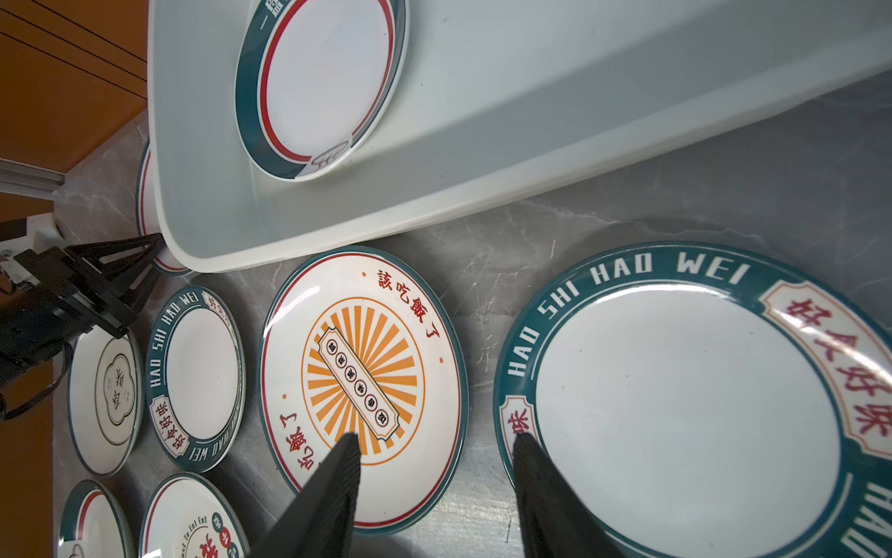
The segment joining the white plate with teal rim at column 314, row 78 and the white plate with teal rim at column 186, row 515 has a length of forty-five centimetres.
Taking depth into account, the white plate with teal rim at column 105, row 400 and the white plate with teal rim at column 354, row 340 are forty-six centimetres apart.
